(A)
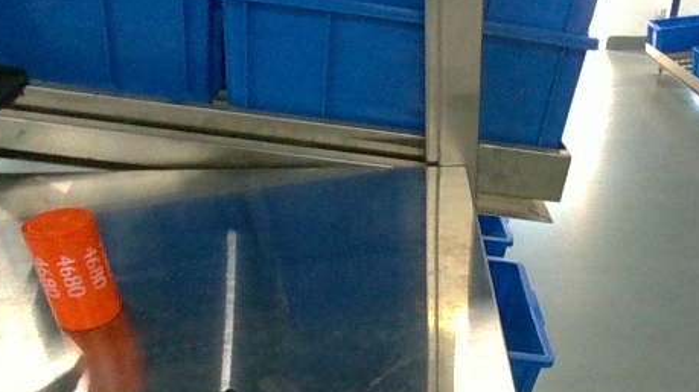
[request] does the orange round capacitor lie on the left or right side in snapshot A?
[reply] Left
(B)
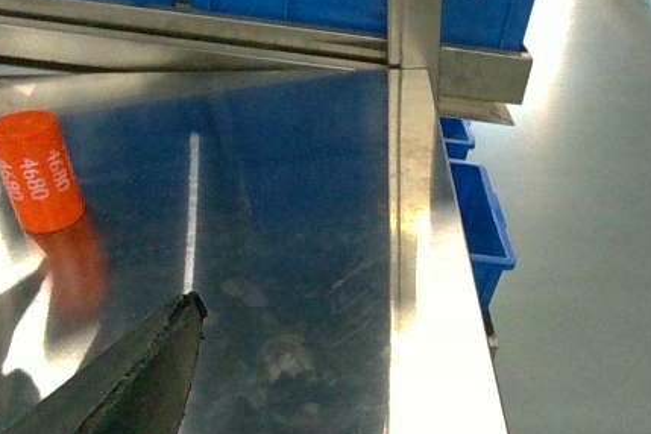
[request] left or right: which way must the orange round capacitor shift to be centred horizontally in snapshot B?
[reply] Right
